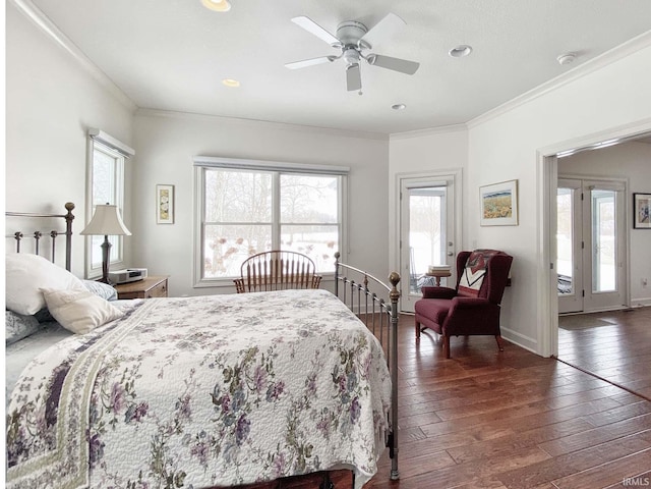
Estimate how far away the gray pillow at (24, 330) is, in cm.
139.1
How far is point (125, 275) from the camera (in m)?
2.982
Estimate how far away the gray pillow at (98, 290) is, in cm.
220.7
